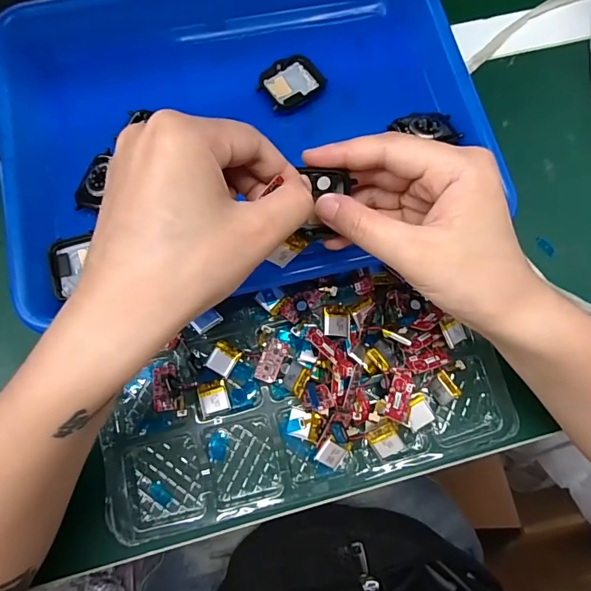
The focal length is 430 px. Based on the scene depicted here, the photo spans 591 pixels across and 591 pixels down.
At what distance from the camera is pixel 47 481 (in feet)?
0.581

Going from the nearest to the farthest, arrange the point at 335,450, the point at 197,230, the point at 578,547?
the point at 197,230, the point at 335,450, the point at 578,547

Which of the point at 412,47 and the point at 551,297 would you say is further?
the point at 412,47

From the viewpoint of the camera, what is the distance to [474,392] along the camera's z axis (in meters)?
0.292

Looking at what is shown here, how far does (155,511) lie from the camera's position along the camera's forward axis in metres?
0.266

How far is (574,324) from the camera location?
0.212m

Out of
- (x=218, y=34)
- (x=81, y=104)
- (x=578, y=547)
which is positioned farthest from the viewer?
(x=578, y=547)

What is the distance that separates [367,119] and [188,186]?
0.691 ft

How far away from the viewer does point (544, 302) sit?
206mm

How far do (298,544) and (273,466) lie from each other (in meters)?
0.110

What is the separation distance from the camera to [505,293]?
201 mm

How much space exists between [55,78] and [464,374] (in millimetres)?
360

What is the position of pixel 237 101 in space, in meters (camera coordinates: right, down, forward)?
(-0.043, -0.143, 0.315)

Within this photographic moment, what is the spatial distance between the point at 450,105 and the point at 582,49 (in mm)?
157

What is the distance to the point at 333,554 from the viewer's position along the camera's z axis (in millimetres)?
336

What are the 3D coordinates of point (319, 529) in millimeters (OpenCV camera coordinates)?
(20, 199, 363)

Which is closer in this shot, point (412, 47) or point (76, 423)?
point (76, 423)

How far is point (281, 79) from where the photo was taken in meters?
0.321

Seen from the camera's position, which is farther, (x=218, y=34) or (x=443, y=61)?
(x=218, y=34)

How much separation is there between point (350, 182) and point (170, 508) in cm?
22.6

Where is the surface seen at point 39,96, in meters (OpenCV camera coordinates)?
(-0.181, -0.141, 0.301)

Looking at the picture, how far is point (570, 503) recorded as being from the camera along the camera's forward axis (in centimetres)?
69.3

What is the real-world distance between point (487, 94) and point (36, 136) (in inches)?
13.44
